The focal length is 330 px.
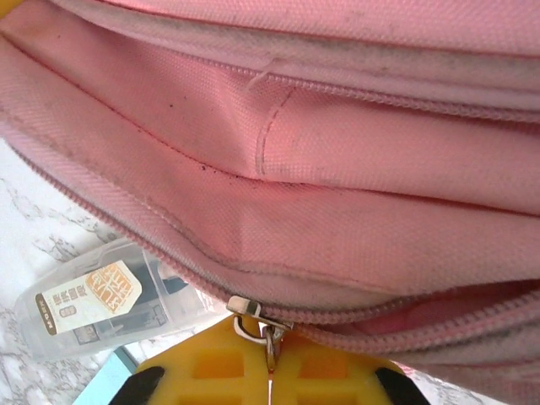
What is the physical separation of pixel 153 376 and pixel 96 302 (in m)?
0.102

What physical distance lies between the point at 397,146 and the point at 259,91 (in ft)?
0.113

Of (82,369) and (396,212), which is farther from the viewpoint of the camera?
(82,369)

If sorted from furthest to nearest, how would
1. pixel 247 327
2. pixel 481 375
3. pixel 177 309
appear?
pixel 177 309, pixel 247 327, pixel 481 375

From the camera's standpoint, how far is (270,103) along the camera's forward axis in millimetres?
79

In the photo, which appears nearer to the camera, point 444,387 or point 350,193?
point 350,193

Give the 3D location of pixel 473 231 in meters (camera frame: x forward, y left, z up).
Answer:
(0.062, -0.039, -0.006)

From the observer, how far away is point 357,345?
2.53 inches

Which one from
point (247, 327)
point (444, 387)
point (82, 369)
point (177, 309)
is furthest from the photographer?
point (82, 369)

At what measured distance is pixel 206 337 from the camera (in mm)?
77

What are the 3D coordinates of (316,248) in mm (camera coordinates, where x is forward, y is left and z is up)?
(70, -10, -10)

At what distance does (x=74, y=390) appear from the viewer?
0.642ft

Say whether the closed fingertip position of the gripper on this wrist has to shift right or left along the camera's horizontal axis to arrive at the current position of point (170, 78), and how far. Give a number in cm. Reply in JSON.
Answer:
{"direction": "left", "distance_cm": 2.6}

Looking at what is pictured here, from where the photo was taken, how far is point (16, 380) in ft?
0.718

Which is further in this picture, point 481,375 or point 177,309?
point 177,309

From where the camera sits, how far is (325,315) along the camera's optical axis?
0.069m

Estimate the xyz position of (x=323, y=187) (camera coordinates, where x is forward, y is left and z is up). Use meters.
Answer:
(0.078, -0.012, 0.003)

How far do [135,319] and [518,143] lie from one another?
148mm

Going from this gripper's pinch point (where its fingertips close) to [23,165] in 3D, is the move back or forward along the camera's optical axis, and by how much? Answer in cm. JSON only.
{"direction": "forward", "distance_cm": 8.5}

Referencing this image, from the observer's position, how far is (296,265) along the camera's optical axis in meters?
0.070

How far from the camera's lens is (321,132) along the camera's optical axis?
75mm

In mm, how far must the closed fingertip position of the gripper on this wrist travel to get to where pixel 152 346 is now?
100

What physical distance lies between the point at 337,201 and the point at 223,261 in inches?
1.18

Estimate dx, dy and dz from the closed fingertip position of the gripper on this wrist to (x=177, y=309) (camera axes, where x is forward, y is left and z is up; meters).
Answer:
(0.047, 0.041, -0.010)

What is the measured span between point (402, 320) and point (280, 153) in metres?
0.044

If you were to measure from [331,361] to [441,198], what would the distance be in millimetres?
42

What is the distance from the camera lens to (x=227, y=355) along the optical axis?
0.071 meters
